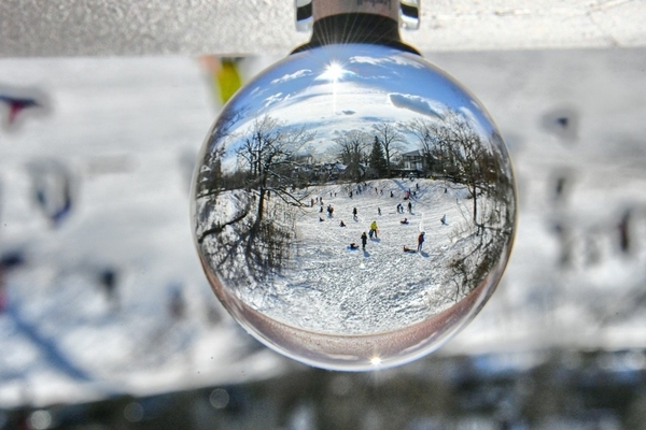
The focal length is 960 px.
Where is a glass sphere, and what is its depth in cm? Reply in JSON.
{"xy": [353, 205], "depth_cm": 23.0}
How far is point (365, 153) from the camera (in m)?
0.230
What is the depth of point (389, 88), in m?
0.235
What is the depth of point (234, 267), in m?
0.244
